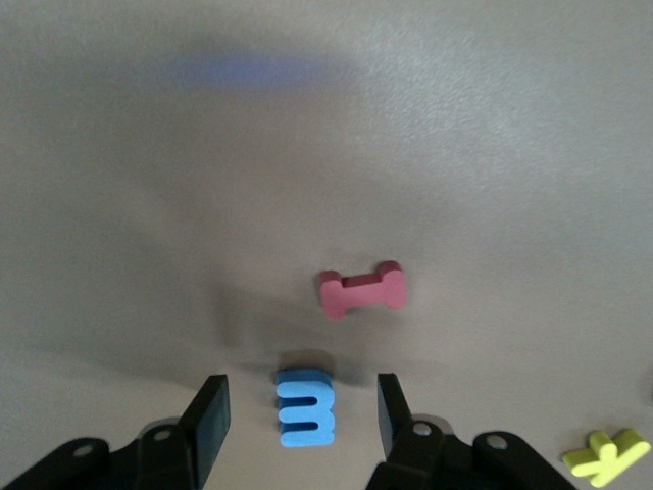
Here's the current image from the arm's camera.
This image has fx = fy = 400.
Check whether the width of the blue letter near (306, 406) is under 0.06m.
Yep.
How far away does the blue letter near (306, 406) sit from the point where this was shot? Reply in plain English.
0.166m or so.
